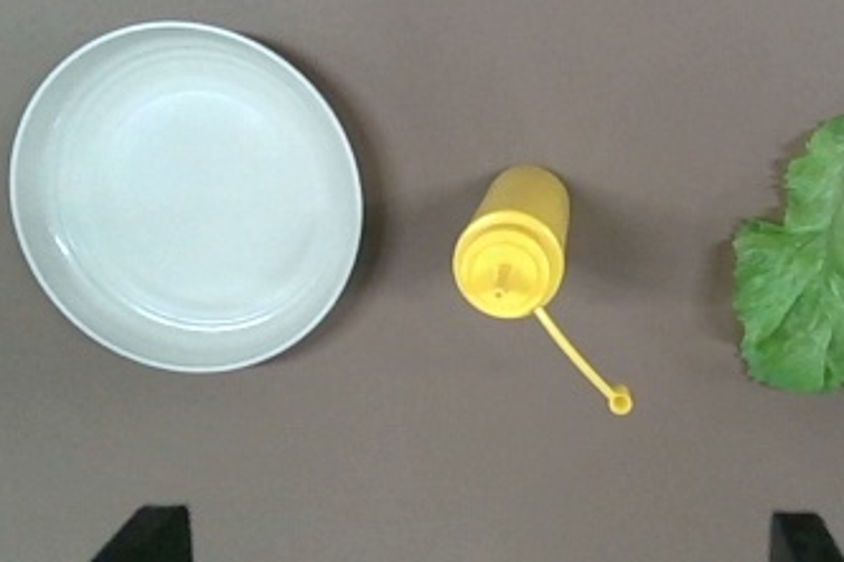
Question: If you covered the left half of this photo with your hand, would most of the leaf still be visible?
Answer: yes

Question: A tray lid slides in from the camera's right side. Which is hidden first: the leaf or the yellow squeeze bottle at (512, 247)?
Answer: the leaf

